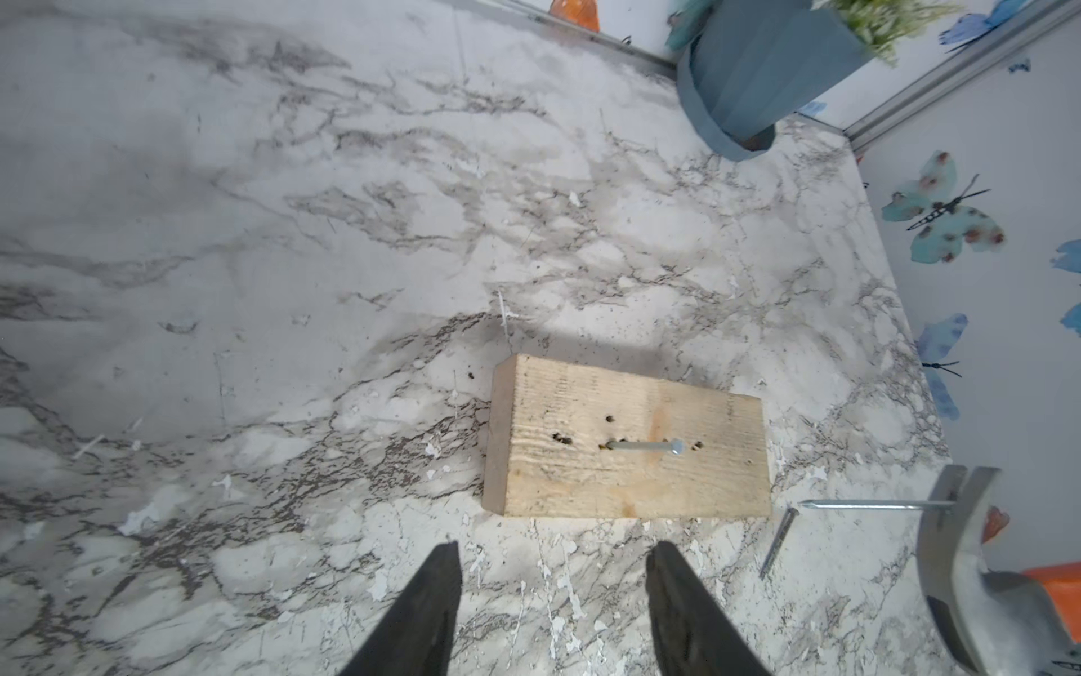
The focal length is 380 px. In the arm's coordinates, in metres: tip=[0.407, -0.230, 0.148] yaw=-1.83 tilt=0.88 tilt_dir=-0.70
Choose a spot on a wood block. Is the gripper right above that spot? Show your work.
Wood block: at (564, 409)
Going straight down, the gripper lands at: (436, 513)
Offset right in the image ≈ 0.058 m
Offset up in the image ≈ 0.051 m
Image right, in the arm's axes = (cos(yaw), sin(yaw)) = (cos(-1.83), sin(-1.83)) = (-0.256, -0.967)
Image up, in the arm's axes = (-sin(yaw), cos(yaw)) = (0.967, -0.256)
Move = offset right × image right + offset up × image up = 0.058 × (-0.256, -0.967) + 0.051 × (0.967, -0.256) = (0.034, -0.069) m
Target = tip + move = (0.407, -0.230) + (0.034, -0.069) = (0.441, -0.299) m
Distance to move = √(0.034² + (-0.069)²) = 0.077 m
Lined up (within 0.02 m)? 0.077 ≥ 0.02, so no
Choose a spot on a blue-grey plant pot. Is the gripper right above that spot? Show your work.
Blue-grey plant pot: at (771, 52)
Going straight down, the gripper lands at: (436, 513)
Offset right in the image ≈ 0.222 m
Offset up in the image ≈ 0.326 m
Image right, in the arm's axes = (cos(yaw), sin(yaw)) = (cos(-1.83), sin(-1.83)) = (-0.256, -0.967)
Image up, in the arm's axes = (-sin(yaw), cos(yaw)) = (0.967, -0.256)
Move = offset right × image right + offset up × image up = 0.222 × (-0.256, -0.967) + 0.326 × (0.967, -0.256) = (0.258, -0.298) m
Target = tip + move = (0.407, -0.230) + (0.258, -0.298) = (0.665, -0.528) m
Distance to move = √(0.258² + (-0.298)²) = 0.394 m
Lined up (within 0.02 m)? 0.394 ≥ 0.02, so no
